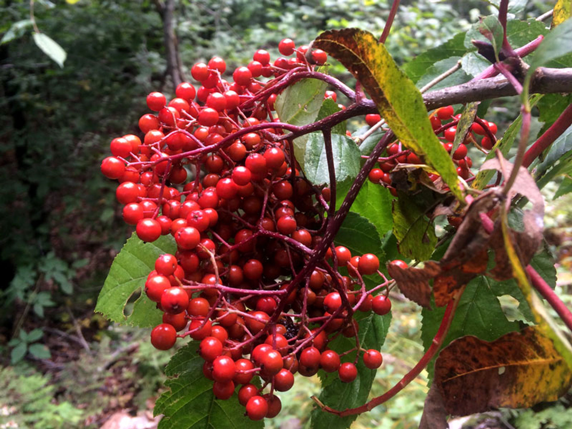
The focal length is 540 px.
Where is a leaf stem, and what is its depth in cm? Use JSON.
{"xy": [412, 371], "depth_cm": 13.2}
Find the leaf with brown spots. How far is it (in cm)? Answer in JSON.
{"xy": [390, 95], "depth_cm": 11.1}
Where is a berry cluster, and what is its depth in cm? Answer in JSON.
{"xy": [241, 233], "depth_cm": 13.8}
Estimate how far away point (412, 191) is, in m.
0.14
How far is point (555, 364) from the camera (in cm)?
10.5
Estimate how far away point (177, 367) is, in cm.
14.4
